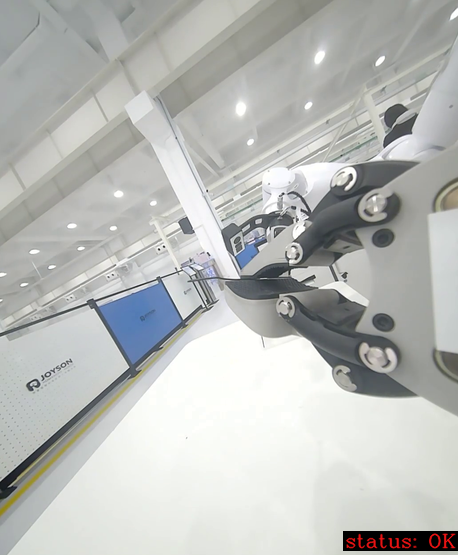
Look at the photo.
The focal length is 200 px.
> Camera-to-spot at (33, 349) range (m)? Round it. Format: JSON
{"answer_m": 1.3}
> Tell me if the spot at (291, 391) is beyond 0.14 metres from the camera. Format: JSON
{"answer": true}
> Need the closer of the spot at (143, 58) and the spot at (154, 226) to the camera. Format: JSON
{"answer": "spot at (143, 58)"}
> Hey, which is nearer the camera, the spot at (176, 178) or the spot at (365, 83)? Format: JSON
{"answer": "spot at (176, 178)"}
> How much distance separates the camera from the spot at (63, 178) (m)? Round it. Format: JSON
{"answer_m": 3.0}
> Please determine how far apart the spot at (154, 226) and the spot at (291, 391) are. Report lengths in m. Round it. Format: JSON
{"answer_m": 4.9}
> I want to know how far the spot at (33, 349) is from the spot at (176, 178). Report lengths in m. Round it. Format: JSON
{"answer_m": 2.4}
